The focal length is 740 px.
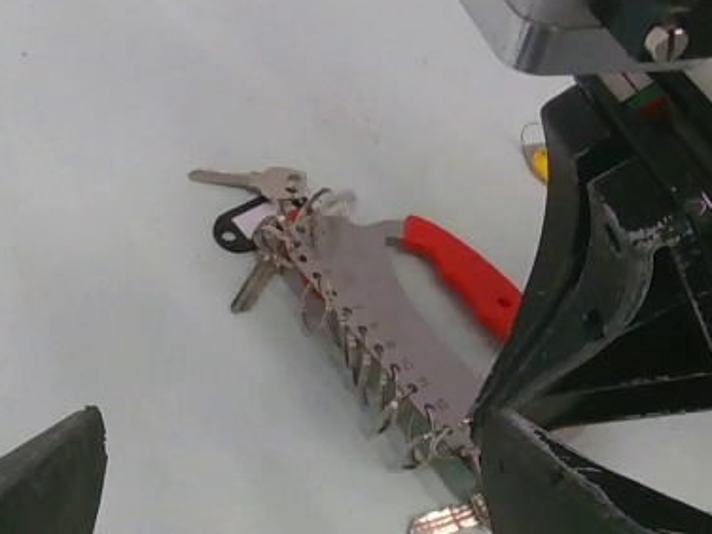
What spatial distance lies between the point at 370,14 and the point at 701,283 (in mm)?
319

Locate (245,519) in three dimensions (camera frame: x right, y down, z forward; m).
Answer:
(-0.038, 0.087, 0.245)

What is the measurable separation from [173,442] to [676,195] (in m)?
0.181

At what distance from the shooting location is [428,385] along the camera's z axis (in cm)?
28.8

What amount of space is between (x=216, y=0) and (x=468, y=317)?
0.235 metres

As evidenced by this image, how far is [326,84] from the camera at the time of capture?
1.310ft

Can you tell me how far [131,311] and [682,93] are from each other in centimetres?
20.6

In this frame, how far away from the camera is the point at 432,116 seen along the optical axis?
0.401 meters

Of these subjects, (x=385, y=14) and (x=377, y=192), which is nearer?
(x=377, y=192)

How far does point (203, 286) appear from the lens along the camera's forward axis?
0.993ft

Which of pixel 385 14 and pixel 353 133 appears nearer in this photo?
pixel 353 133

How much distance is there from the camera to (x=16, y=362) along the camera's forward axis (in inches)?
10.36

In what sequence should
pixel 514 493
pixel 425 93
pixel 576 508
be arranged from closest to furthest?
pixel 576 508 < pixel 514 493 < pixel 425 93

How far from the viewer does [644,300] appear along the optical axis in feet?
0.604

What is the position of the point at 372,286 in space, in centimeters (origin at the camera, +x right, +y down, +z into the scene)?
(0.6, 0.9, 31.9)

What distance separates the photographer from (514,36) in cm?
13.8

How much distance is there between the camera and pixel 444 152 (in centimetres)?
38.5

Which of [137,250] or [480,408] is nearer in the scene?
[480,408]

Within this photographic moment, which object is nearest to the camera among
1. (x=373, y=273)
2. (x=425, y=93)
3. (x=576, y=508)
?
(x=576, y=508)

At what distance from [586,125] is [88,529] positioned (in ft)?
0.461

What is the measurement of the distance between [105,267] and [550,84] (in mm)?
276

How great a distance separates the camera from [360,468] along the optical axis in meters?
0.267

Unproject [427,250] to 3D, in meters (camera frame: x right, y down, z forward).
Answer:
(0.031, -0.007, 0.337)
